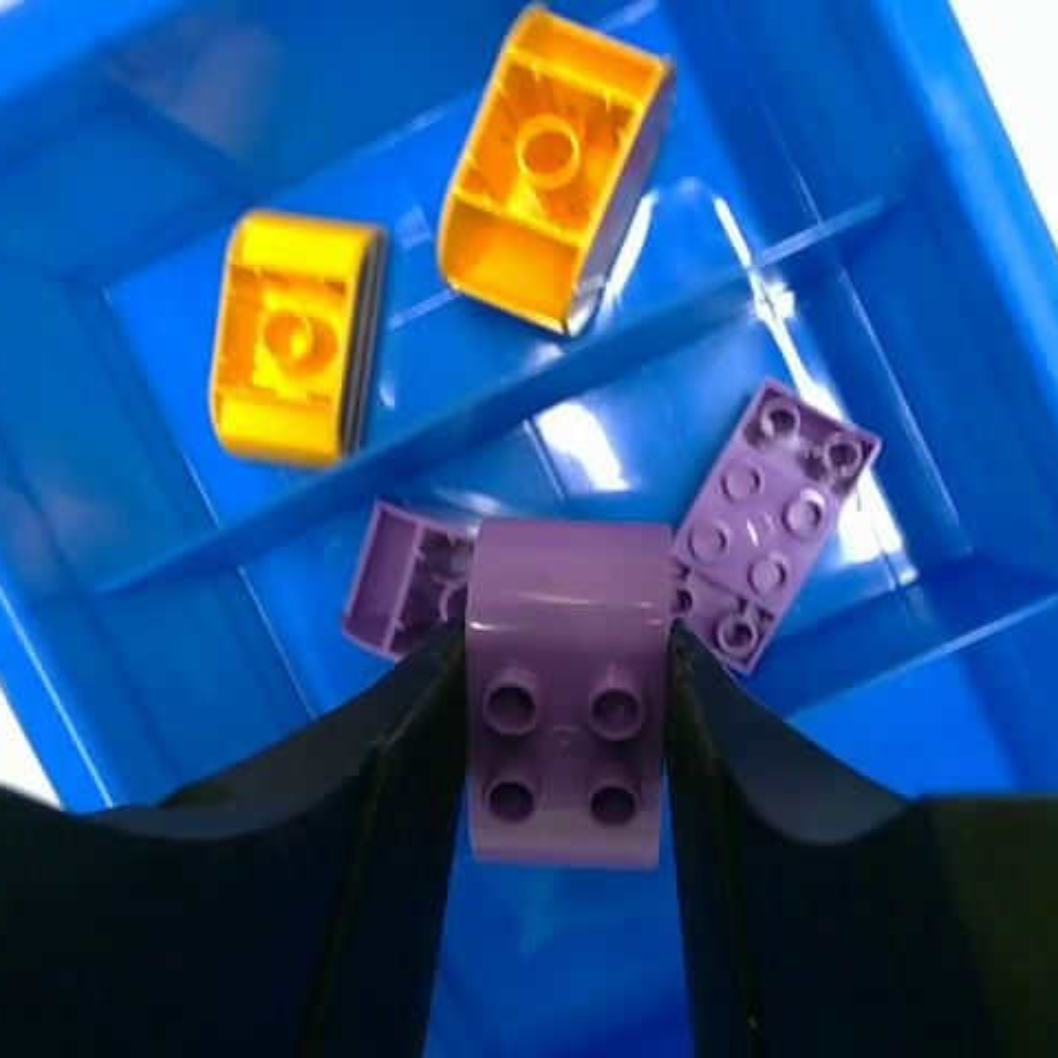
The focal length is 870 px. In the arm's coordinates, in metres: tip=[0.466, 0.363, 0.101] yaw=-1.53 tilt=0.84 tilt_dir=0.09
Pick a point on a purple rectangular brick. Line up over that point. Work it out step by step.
Purple rectangular brick: at (761, 519)
Where the gripper would land: (570, 638)
Offset right in the image ≈ 0.039 m
Offset up in the image ≈ 0.019 m
Image right, in the arm's axes = (cos(yaw), sin(yaw)) = (cos(-1.53), sin(-1.53)) = (0.041, -0.999)
Image up, in the arm's axes = (-sin(yaw), cos(yaw)) = (0.999, 0.041)
Move = offset right × image right + offset up × image up = 0.039 × (0.041, -0.999) + 0.019 × (0.999, 0.041) = (0.021, -0.038) m
New position = tip + move = (0.466, 0.363) + (0.021, -0.038) = (0.487, 0.325) m
Distance to move = √(0.021² + (-0.038)²) = 0.043 m
Already lined up (within 0.02 m)? 0.043 ≥ 0.02, so no
